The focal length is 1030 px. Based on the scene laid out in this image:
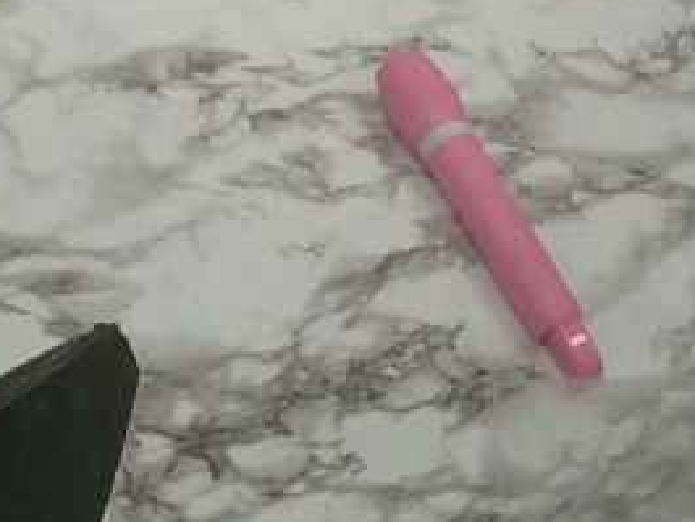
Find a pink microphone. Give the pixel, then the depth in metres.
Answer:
(489, 211), 0.602 metres

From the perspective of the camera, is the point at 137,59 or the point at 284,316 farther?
the point at 137,59

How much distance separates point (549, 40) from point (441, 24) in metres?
0.082

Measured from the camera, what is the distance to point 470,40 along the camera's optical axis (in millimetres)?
718

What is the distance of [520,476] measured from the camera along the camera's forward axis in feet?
1.809

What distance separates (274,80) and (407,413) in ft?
0.779

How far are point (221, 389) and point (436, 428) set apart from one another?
4.56 inches

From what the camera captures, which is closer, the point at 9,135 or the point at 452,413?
the point at 452,413

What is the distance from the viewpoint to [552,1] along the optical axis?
75.7 cm

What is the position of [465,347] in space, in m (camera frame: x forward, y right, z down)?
(0.587, 0.069, 0.049)

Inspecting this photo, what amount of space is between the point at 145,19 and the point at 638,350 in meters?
0.373

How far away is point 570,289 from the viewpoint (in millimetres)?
589

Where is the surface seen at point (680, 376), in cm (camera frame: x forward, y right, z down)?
(60.4, 20.2, 7.0)

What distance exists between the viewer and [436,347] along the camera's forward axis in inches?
22.98

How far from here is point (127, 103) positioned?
63.3cm

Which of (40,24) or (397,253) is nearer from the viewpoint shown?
(397,253)

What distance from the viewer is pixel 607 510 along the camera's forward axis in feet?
1.804

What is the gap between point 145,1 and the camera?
67.9 centimetres
